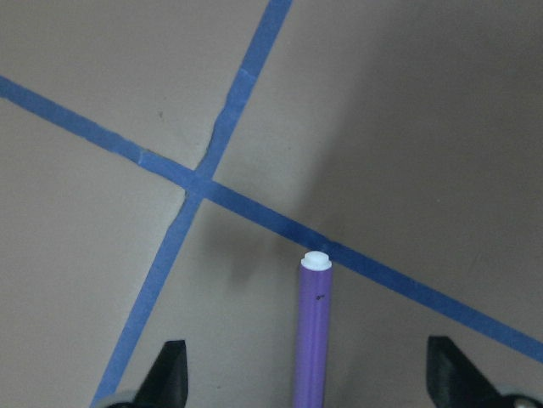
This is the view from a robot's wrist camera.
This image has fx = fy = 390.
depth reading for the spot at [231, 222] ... 20.2 centimeters
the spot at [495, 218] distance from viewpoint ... 19.3 centimeters
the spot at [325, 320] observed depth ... 19.6 centimeters
